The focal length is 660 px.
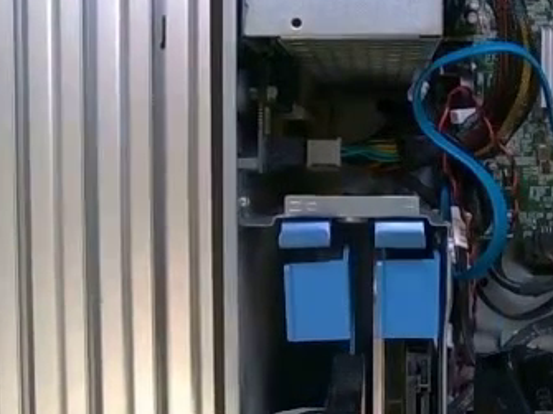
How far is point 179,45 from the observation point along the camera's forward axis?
37.3 cm

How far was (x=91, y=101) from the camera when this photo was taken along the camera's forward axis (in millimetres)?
380

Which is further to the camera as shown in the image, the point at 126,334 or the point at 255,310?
the point at 126,334

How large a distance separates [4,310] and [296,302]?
239mm

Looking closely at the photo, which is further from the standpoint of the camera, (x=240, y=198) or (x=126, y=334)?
(x=126, y=334)

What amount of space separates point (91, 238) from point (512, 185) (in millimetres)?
234

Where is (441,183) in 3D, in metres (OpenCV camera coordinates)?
(0.074, -0.010, 0.287)

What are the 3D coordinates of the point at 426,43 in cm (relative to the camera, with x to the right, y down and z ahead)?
(4.9, -5.3, 20.7)

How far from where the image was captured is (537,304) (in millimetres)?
344

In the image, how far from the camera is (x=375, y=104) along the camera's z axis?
1.095 ft

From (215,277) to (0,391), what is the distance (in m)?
0.245

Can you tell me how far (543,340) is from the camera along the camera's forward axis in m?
0.345

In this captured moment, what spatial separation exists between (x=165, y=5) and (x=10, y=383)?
231 millimetres

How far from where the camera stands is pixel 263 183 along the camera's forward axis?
9.29 inches

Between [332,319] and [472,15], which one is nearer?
[332,319]

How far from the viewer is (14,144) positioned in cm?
38.5

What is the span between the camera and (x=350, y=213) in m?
0.212

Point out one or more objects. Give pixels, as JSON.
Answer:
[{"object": "blue wire", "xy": [471, 160]}]
